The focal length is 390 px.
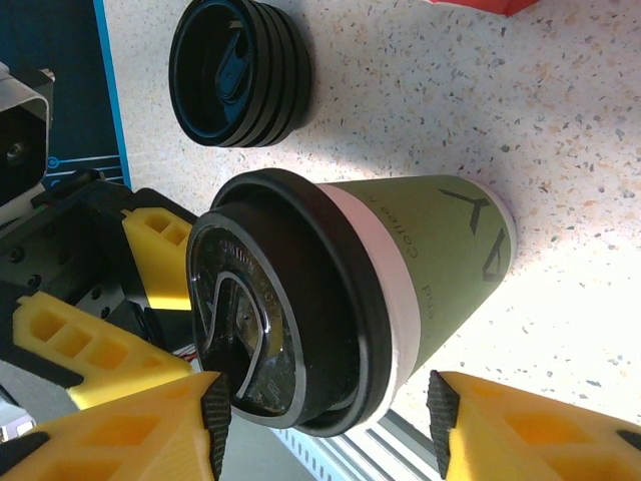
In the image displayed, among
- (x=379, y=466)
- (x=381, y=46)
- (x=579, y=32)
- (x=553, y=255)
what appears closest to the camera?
(x=579, y=32)

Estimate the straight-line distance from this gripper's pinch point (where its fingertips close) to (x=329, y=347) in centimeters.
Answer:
1.3

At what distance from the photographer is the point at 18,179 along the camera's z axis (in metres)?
0.143

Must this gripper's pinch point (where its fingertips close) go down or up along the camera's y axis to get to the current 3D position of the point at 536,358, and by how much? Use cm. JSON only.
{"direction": "down", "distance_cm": 2.0}

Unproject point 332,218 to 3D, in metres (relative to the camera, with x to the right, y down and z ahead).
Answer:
(0.003, -0.007, 0.109)

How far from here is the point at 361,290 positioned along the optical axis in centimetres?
10.4

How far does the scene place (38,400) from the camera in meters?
0.131

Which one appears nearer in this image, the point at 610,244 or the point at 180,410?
the point at 180,410

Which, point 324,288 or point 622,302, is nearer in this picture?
point 324,288

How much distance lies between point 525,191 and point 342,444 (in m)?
0.267

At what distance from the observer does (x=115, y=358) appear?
0.448 ft

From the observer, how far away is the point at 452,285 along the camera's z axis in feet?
0.443

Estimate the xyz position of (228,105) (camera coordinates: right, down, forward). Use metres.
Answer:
(-0.062, -0.092, 0.259)

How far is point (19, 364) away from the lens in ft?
0.396

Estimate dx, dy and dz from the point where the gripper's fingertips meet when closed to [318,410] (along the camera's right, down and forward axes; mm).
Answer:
(-2, 13, 20)

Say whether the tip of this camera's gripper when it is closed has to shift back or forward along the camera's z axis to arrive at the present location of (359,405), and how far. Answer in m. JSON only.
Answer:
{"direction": "forward", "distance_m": 0.019}

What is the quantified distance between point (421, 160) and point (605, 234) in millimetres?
91

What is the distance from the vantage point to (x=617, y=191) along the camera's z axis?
148 mm

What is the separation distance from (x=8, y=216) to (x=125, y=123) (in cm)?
45.7

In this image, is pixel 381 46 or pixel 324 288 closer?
pixel 324 288

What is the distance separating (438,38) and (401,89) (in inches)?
1.19

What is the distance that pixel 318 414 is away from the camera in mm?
116

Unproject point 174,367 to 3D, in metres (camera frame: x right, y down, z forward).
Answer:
(-0.053, 0.044, 0.141)

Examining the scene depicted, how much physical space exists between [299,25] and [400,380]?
0.229 m

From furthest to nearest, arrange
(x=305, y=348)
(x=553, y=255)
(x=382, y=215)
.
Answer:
(x=553, y=255), (x=382, y=215), (x=305, y=348)

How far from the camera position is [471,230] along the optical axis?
0.492 feet

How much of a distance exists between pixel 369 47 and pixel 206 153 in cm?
22.7
